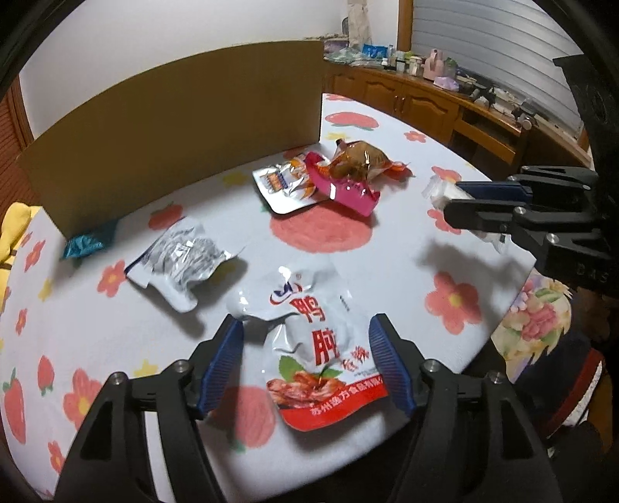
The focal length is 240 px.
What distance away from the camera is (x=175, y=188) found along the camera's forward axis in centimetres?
19.8

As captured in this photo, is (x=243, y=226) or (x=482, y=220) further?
(x=243, y=226)

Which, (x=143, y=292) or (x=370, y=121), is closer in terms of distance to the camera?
(x=143, y=292)

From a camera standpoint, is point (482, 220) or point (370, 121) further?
point (370, 121)

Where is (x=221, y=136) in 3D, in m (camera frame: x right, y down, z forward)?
(-0.078, -0.109, 0.187)

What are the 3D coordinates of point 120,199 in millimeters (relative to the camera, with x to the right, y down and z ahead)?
(-174, -52, 166)

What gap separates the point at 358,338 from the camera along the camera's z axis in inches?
4.41

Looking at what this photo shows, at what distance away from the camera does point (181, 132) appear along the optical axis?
16.1 cm

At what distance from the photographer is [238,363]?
0.358ft

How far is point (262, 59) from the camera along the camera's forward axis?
147mm

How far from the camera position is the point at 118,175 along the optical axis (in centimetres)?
15.0

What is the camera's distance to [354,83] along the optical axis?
4.471 feet

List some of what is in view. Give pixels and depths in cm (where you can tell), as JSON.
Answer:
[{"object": "silver foil packet", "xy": [182, 263], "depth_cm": 12.6}, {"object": "cardboard box", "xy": [174, 127], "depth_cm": 15.4}, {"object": "small teal wrapper", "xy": [83, 245]}]

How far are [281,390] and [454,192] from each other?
0.468 feet

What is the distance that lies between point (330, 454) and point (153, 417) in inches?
3.67

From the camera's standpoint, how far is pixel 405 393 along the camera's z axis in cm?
6.6

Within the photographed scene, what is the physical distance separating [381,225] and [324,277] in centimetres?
7.1

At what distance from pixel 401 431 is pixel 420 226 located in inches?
5.68
